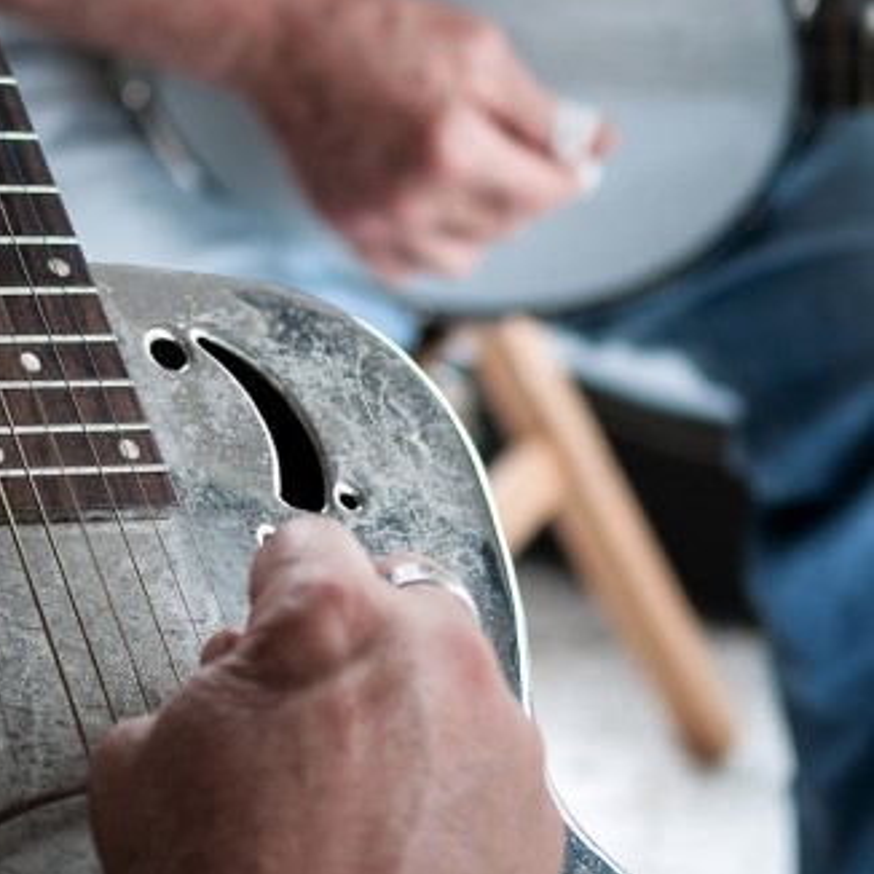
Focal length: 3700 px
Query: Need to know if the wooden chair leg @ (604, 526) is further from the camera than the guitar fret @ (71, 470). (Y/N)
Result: Y
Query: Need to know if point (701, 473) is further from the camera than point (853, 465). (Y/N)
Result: Y
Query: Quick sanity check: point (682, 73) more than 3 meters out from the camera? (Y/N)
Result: N
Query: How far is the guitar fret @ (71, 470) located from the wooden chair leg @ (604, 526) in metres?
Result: Around 1.08 meters
